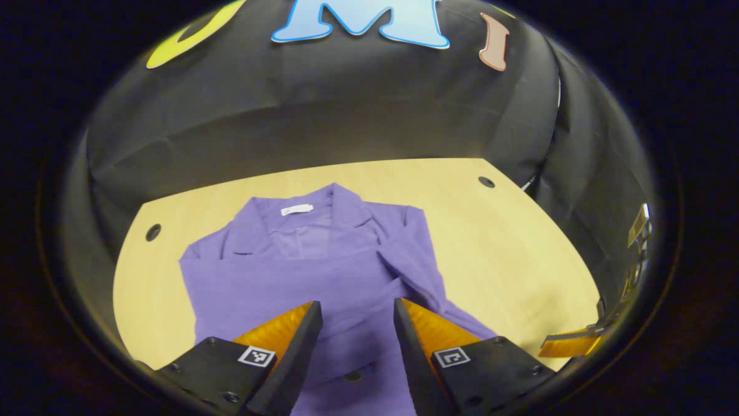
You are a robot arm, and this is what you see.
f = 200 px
Input: Which one is deeper in the image, pixel (407, 175) or pixel (212, 244)?
Output: pixel (407, 175)
Input: Camera distance of pixel (323, 69)? No need to be exact.
Output: 28 centimetres
Input: Is it pixel (454, 328) or pixel (459, 221) that's closer to the camera?
Output: pixel (454, 328)
Input: how far apart pixel (297, 147) and pixel (212, 244)
No need to be exact.
Output: 30 centimetres
Input: Is pixel (297, 147) out past 20 centimetres from the camera?
Output: yes
Input: At what distance from the camera does pixel (270, 198) appear? No need to be exact.
Output: 37 centimetres
Input: how far pixel (407, 175) from pixel (323, 69)
No need to be exact.
Output: 33 centimetres
Input: Estimate, in the real 3D scene, the distance from pixel (459, 221) to pixel (454, 328). No need to be exact.
Output: 30 centimetres
